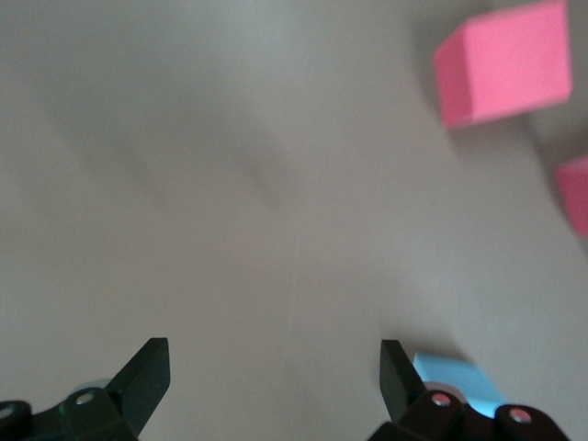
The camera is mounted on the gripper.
camera-to-point at (160,288) distance ... 33 cm
camera depth of the point at (364,197) ... 31 cm
dist the light blue block @ (454,376) to the red block @ (505,61) ... 24 cm
